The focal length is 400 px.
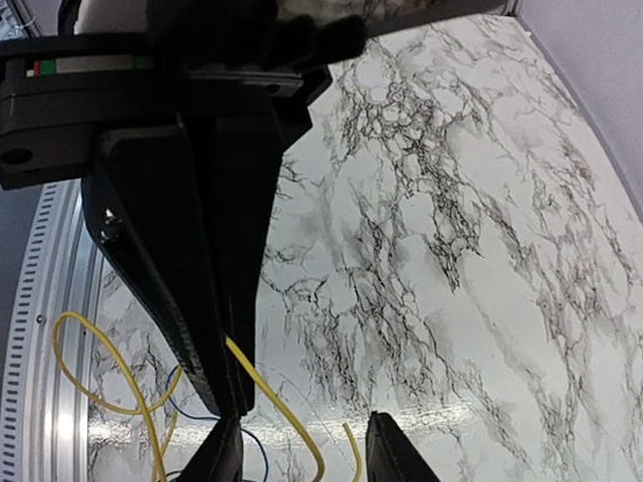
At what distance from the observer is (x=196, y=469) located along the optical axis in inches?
2.68

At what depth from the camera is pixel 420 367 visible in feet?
1.193

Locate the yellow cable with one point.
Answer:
[300, 429]

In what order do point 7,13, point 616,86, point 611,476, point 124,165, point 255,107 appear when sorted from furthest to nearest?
1. point 7,13
2. point 616,86
3. point 611,476
4. point 255,107
5. point 124,165

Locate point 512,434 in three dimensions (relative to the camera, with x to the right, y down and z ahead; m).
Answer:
(0.187, 0.188, 0.328)

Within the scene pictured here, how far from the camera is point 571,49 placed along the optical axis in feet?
1.860

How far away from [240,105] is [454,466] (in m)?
0.359

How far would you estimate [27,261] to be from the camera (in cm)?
41.2

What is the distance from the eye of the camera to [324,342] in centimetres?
37.6

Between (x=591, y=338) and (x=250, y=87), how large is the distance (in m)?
0.448

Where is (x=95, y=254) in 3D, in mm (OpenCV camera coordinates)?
(-264, 18, 417)

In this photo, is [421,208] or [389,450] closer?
[389,450]

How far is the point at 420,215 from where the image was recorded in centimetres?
44.4

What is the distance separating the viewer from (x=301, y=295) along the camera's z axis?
398 mm

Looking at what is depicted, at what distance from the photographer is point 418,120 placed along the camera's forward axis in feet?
1.692

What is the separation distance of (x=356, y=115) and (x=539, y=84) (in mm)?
337

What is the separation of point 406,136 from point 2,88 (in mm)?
486

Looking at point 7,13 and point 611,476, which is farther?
point 7,13
